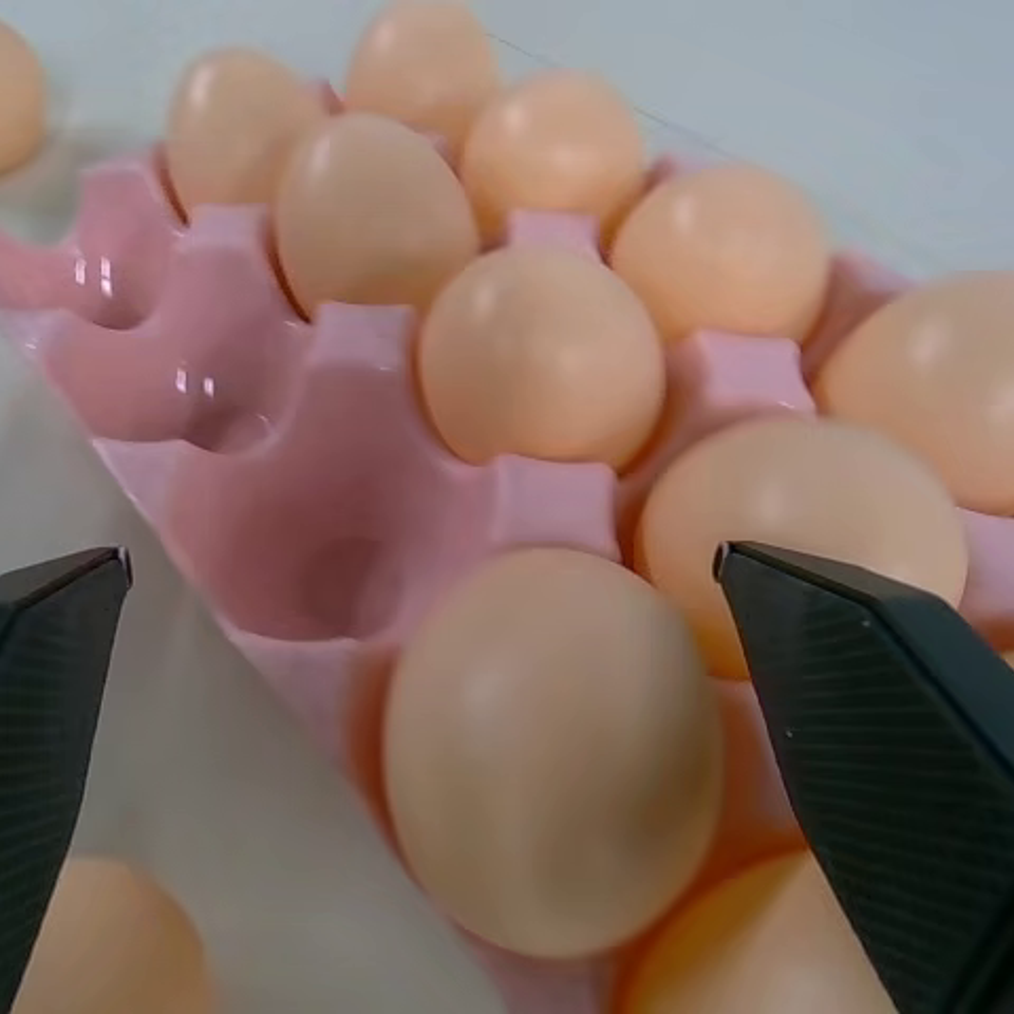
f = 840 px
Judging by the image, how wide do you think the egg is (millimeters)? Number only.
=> 39
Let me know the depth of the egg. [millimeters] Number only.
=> 89
